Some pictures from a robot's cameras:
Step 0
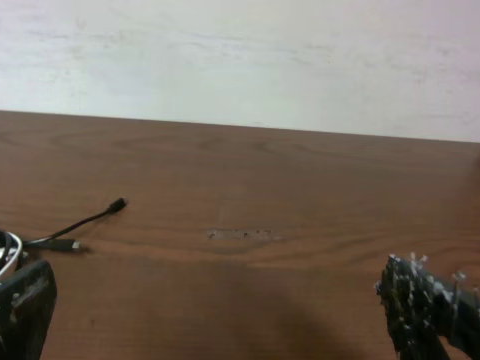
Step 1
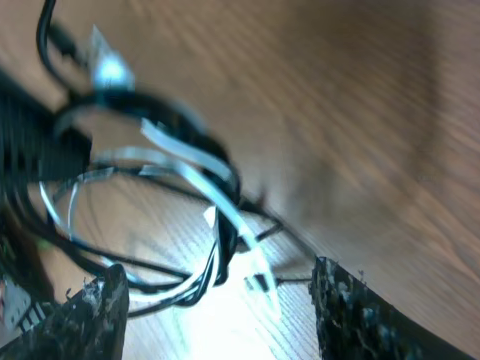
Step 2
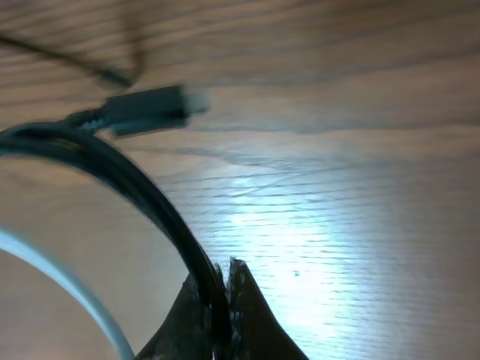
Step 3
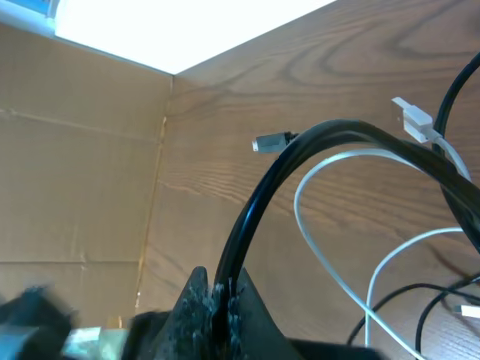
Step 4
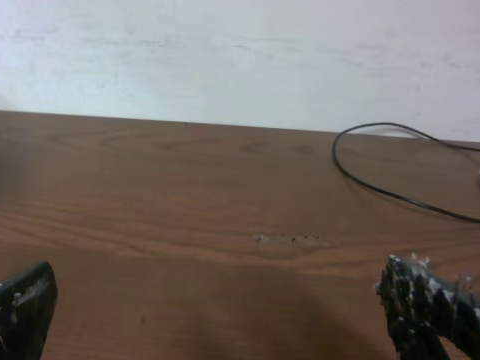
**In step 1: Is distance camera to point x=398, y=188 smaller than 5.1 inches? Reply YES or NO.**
NO

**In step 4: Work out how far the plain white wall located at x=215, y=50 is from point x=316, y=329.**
18.0 inches

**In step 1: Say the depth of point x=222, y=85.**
14.3 inches

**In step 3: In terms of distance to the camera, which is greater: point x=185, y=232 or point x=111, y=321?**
point x=111, y=321

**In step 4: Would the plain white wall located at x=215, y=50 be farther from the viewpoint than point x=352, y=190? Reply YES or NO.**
YES

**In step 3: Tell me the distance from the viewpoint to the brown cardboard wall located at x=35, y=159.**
32.1 inches

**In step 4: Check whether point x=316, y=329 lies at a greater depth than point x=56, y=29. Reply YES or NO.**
NO

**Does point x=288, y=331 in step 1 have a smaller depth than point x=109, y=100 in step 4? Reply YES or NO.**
YES

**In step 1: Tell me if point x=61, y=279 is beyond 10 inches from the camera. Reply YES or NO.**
YES

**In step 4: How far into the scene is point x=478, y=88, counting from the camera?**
22.9 inches

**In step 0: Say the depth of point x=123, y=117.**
23.6 inches

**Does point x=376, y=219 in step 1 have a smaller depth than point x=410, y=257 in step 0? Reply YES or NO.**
YES

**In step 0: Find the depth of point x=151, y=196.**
15.9 inches

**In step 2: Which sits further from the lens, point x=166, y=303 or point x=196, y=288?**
point x=166, y=303

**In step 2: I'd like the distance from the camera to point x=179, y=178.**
8.1 inches

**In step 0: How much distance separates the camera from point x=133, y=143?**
20.4 inches

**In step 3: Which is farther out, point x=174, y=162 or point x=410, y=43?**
point x=174, y=162

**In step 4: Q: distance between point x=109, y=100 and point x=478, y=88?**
25.7 inches

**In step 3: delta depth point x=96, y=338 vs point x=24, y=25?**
7.3 inches

